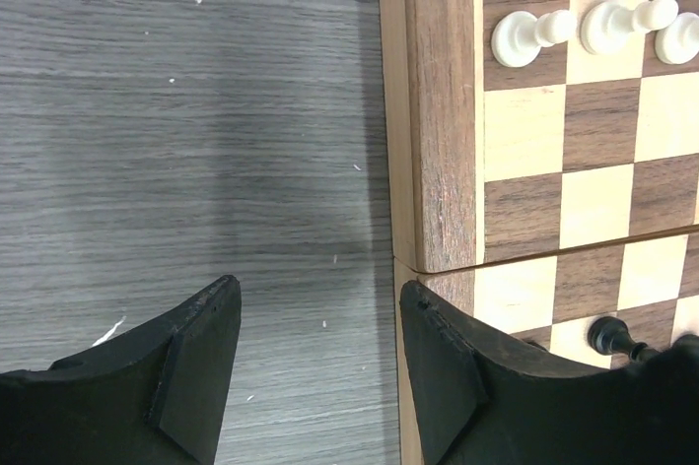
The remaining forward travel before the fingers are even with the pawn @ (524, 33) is 2.1 inches.
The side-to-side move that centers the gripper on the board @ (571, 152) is 3.6 inches to the right.
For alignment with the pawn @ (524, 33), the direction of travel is right.
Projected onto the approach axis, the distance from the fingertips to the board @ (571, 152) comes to 1.5 inches.
